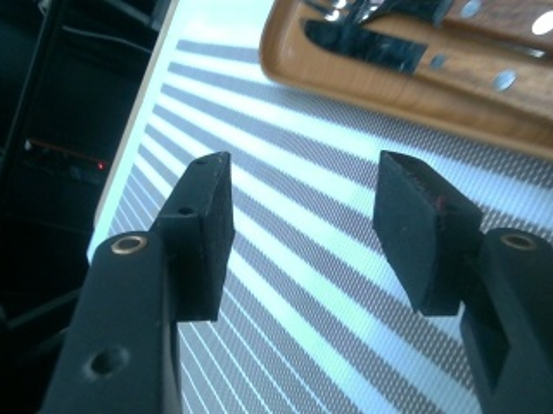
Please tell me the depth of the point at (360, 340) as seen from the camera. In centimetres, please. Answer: 16.1 centimetres
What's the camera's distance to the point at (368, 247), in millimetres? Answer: 164 millimetres
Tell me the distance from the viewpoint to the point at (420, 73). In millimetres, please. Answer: 152 millimetres
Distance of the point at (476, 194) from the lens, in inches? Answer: 5.2 inches
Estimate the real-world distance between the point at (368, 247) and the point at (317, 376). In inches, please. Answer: 2.7 inches
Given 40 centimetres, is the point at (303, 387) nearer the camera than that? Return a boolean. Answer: True
